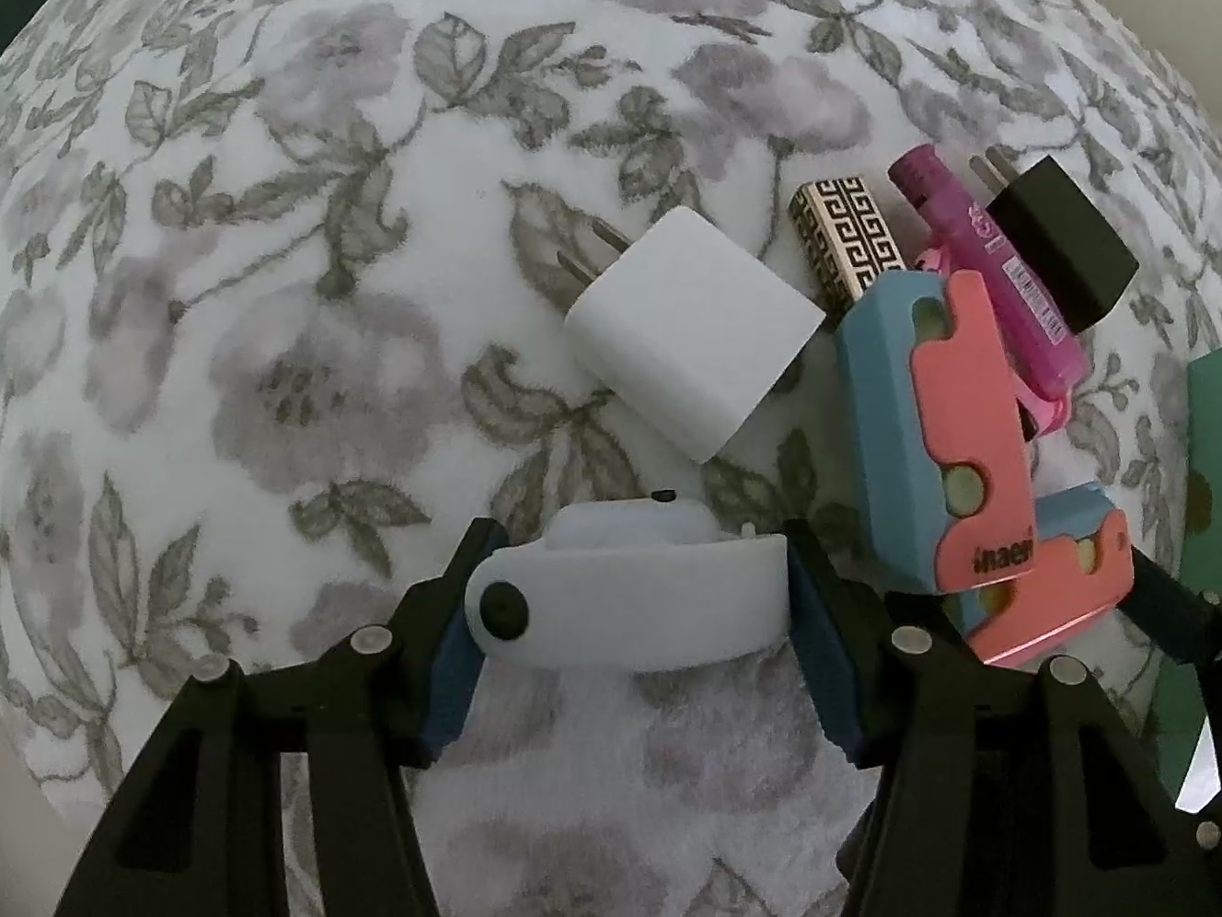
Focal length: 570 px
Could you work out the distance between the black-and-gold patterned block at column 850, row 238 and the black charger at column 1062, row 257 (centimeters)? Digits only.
7.3

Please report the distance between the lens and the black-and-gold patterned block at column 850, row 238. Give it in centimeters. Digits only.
13.7

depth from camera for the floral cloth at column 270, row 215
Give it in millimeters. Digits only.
142

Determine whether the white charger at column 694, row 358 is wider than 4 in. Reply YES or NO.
NO

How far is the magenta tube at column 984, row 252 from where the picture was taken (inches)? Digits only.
5.1

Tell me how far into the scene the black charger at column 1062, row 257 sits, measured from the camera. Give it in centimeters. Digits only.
13.2

